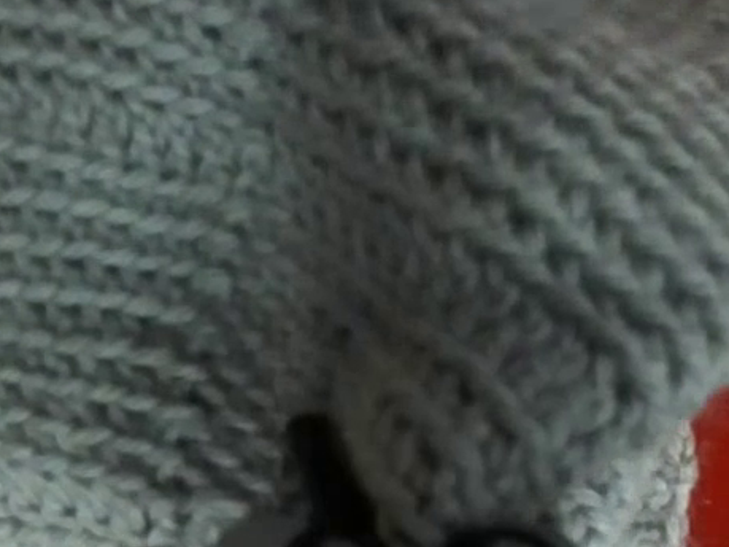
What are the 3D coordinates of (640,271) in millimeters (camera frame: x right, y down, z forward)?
(31, 0, 143)

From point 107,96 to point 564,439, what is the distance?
0.262 feet

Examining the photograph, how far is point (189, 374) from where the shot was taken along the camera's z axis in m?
0.170

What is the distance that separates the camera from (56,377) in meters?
0.173

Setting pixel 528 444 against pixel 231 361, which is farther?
pixel 231 361

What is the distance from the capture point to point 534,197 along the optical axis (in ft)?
0.472

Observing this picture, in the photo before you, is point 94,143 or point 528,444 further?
point 94,143

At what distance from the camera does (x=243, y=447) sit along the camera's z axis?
0.167 m

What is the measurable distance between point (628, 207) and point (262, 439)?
0.192 ft

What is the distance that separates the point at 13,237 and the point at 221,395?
40 millimetres

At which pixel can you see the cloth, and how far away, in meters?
[100,240], 0.172 meters

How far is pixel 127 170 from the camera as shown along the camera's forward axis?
17.0cm

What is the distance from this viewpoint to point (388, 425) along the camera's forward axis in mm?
148

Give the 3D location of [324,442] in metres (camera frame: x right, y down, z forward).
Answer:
(-0.005, 0.023, 0.156)

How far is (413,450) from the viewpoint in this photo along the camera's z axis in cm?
14.5

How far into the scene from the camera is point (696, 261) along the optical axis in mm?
143

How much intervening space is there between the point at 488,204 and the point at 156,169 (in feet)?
0.168
